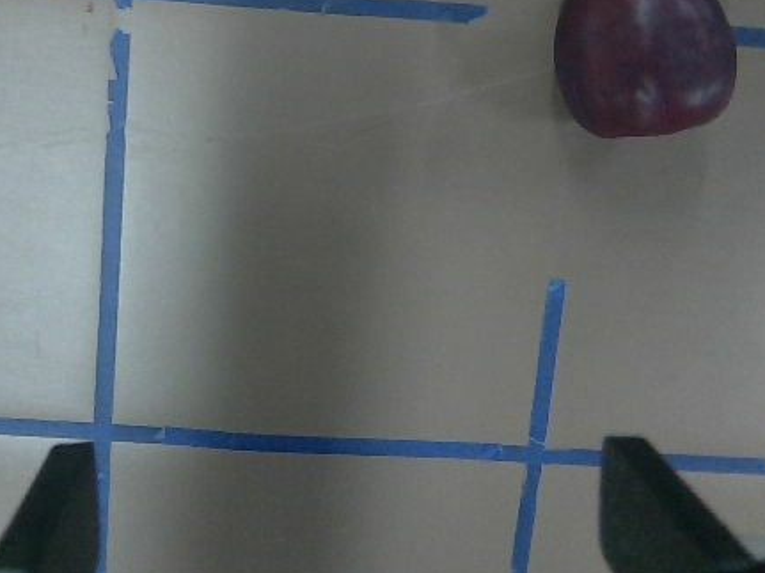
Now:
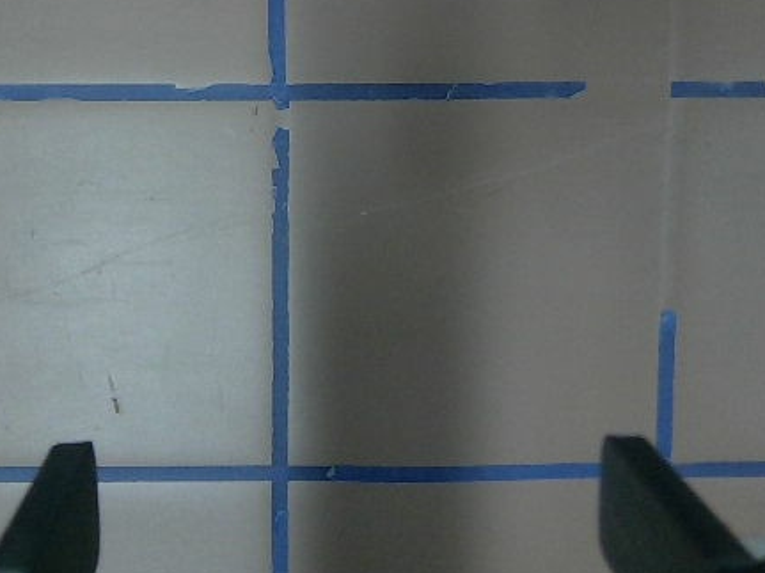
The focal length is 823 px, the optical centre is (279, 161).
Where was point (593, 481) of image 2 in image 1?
[457, 463]
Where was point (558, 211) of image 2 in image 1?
[443, 156]
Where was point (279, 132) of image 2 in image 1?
[118, 35]
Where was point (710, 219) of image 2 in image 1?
[617, 177]
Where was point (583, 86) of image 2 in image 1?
[484, 10]
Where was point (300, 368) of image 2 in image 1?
[131, 315]
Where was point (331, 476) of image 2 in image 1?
[161, 439]
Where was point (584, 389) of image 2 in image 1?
[455, 359]
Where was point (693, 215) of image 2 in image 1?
[597, 171]
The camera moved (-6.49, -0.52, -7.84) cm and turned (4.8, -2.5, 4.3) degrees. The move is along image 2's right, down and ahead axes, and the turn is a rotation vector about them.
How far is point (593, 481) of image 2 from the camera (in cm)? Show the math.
Match in image 1: (457, 463)
Lens distortion: small
Corrected for the turn = (457, 463) rotated by (-4.8, 2.5, -4.3) degrees = (528, 531)
Parallax in x = 528 - 593 = -65 px
Pixels from centre = 528 - 279 = 249 px
Depth = (focal length * move right - pixels from centre * move ahead) / parallax = (823 * (-6.49) - 249 * (-7.84)) / (-65) = (-5341.27 - (-1952.16)) / (-65) = -3389.11 / (-65) = 52.1 cm
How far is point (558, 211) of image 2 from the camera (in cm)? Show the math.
Match in image 1: (443, 156)
Lens distortion: small
Corrected for the turn = (443, 156) rotated by (-4.8, 2.5, -4.3) degrees = (483, 211)
Parallax in x = 483 - 558 = -75 px
Pixels from centre = 483 - 279 = 204 px
Depth = (focal length * move right - pixels from centre * move ahead) / parallax = (823 * (-6.49) - 204 * (-7.84)) / (-75) = (-5341.27 - (-1599.36)) / (-75) = -3741.91 / (-75) = 49.9 cm
